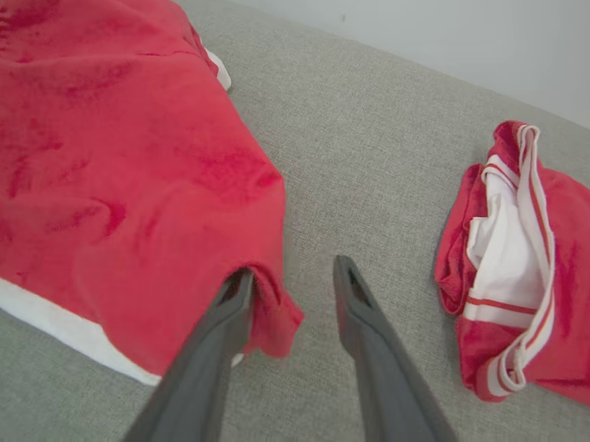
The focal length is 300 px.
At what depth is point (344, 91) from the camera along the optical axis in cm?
27.3

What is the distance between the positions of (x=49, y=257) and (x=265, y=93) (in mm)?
195

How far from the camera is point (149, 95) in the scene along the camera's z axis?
17.9 cm

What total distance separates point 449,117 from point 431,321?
0.19 meters

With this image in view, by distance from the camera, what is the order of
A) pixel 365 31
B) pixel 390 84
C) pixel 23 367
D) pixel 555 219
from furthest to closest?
pixel 365 31 > pixel 390 84 > pixel 555 219 > pixel 23 367

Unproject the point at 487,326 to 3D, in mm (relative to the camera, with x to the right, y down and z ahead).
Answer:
(110, 61, 170)

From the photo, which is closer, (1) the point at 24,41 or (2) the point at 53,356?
(2) the point at 53,356

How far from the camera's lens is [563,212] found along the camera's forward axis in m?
0.20

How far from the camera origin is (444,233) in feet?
0.68

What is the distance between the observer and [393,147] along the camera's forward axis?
0.24 m

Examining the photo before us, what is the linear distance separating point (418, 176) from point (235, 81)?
174 mm

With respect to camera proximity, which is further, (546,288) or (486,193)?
(486,193)

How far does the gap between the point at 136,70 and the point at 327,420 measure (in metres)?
0.23

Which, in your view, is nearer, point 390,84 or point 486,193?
point 486,193

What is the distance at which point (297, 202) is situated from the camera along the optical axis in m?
0.21

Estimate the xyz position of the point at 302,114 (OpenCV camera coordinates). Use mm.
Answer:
(5, -88, 250)

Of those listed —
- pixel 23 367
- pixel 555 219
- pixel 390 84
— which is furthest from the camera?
pixel 390 84

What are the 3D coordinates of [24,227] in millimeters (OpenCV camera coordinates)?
(-159, 4, 173)

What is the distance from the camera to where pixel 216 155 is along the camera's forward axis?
0.17 m

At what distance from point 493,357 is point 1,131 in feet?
1.03

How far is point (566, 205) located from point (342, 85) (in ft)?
0.65

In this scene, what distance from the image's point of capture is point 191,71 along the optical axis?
0.603ft

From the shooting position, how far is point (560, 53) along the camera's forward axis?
446 mm
